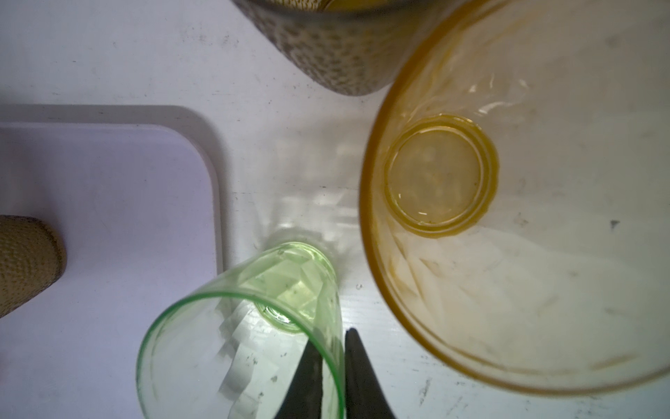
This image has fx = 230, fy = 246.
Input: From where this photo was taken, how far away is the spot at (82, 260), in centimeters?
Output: 16.5
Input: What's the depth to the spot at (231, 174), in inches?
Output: 5.7
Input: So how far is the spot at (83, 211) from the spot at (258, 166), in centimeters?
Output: 12.7
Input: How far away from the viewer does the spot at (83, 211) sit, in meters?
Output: 0.158
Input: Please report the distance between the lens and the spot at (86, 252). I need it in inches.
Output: 6.4
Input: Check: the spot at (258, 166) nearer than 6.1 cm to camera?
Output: no
